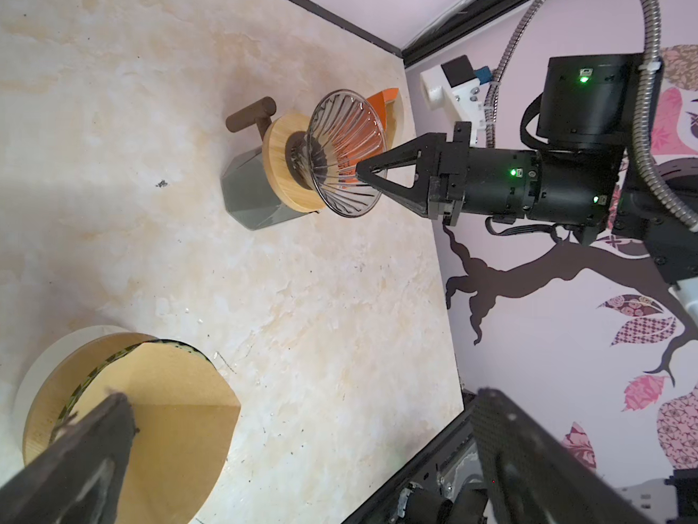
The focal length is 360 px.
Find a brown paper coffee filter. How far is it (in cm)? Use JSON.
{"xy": [184, 401], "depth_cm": 23.1}
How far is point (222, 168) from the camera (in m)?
0.433
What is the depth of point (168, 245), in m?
0.371
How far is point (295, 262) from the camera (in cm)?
48.5
